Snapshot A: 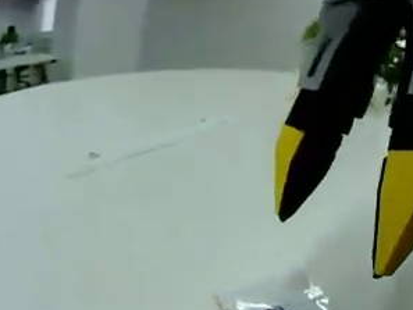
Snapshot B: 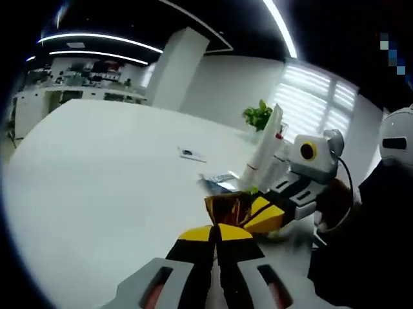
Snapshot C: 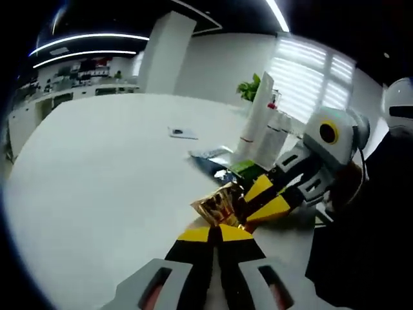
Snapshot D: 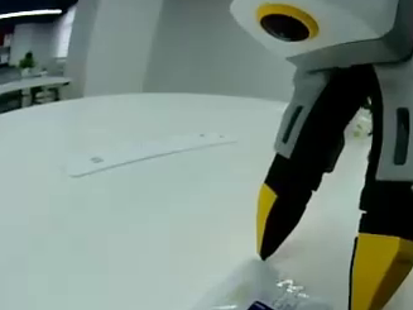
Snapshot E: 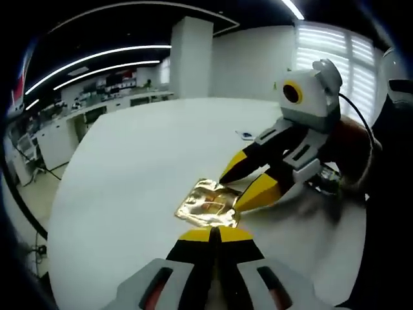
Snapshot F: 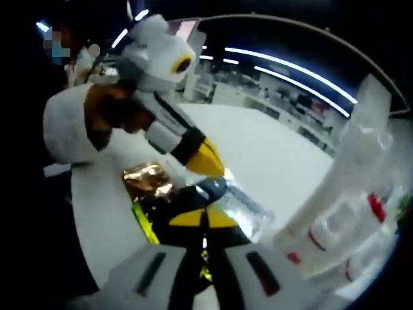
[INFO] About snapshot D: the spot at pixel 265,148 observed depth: 456 millimeters
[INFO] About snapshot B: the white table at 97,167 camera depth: 148 millimeters
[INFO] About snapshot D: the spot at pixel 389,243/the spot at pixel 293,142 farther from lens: the spot at pixel 293,142
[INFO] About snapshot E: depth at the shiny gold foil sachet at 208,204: 148 millimeters
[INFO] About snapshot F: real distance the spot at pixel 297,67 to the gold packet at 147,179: 4968 millimeters
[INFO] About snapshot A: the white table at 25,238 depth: 190 millimeters
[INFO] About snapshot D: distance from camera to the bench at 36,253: 151 millimeters
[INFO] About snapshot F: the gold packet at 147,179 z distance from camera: 176 millimeters
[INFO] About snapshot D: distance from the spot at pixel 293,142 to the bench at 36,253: 188 millimeters
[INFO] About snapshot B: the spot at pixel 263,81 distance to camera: 2343 millimeters
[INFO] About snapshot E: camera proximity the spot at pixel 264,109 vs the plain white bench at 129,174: the plain white bench at 129,174
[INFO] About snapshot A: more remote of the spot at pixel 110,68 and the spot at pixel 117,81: the spot at pixel 110,68
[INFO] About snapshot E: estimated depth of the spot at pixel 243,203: 123 millimeters
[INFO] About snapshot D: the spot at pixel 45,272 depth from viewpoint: 136 millimeters
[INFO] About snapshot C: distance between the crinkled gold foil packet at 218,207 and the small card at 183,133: 233 millimeters
